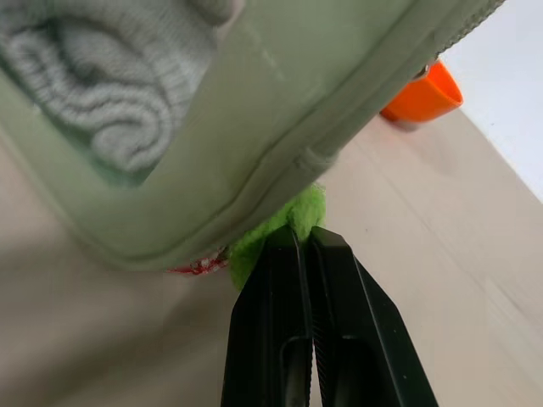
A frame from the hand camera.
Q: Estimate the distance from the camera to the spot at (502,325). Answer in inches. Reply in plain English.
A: The spot at (502,325) has a depth from the camera of 9.8 inches.
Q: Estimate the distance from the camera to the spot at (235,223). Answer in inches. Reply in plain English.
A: The spot at (235,223) has a depth from the camera of 3.1 inches.
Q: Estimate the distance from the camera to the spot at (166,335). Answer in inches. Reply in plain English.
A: The spot at (166,335) has a depth from the camera of 3.9 inches.
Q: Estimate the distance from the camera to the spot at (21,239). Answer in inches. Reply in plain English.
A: The spot at (21,239) has a depth from the camera of 3.7 inches.
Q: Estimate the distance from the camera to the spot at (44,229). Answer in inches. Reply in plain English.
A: The spot at (44,229) has a depth from the camera of 3.8 inches.
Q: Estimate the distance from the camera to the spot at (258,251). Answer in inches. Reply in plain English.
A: The spot at (258,251) has a depth from the camera of 3.2 inches.
